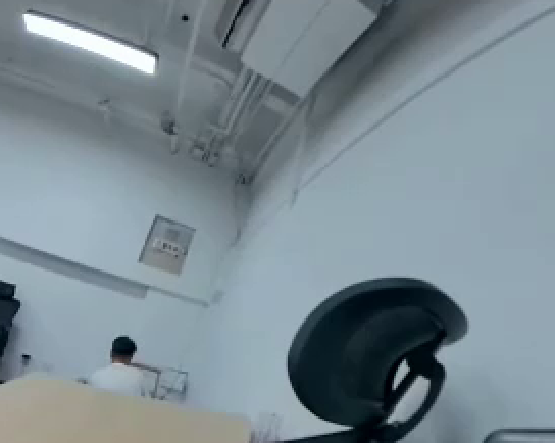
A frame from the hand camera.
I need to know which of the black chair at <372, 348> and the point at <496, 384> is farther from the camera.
point at <496, 384>

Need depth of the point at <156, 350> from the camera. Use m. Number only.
3.302

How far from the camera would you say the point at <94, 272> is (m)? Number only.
3.413

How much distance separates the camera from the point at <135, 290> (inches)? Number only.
137.3

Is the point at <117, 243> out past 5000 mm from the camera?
No

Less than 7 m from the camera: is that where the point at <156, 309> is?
Yes

